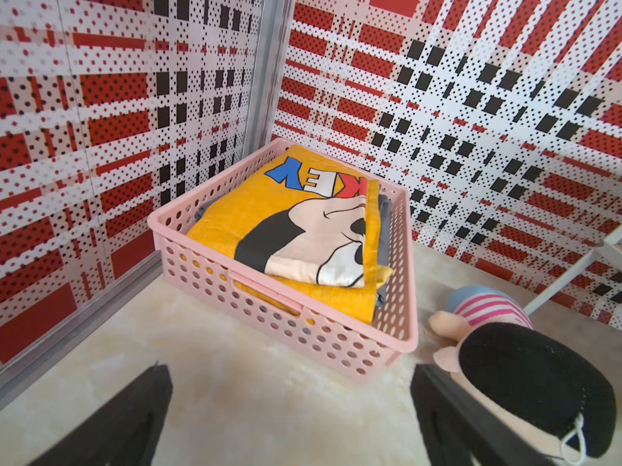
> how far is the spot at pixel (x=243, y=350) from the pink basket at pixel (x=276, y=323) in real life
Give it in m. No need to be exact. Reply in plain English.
The vector from the pink basket at pixel (x=276, y=323) to the spot at pixel (x=243, y=350) has a length of 0.04 m.
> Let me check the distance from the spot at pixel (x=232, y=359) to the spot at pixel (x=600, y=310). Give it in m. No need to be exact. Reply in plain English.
The spot at pixel (x=600, y=310) lies at a distance from the spot at pixel (x=232, y=359) of about 0.69 m.
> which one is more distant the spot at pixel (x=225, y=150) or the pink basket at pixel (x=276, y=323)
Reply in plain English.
For the spot at pixel (x=225, y=150) versus the pink basket at pixel (x=276, y=323), the deeper object is the spot at pixel (x=225, y=150).
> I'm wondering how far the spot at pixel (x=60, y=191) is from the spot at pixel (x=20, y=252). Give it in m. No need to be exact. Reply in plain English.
Taking depth into account, the spot at pixel (x=20, y=252) and the spot at pixel (x=60, y=191) are 0.05 m apart.
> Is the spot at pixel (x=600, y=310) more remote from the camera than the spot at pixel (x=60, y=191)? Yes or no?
Yes
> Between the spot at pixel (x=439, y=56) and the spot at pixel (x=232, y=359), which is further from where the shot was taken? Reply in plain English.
Of the spot at pixel (x=232, y=359) and the spot at pixel (x=439, y=56), the one with the larger depth is the spot at pixel (x=439, y=56).
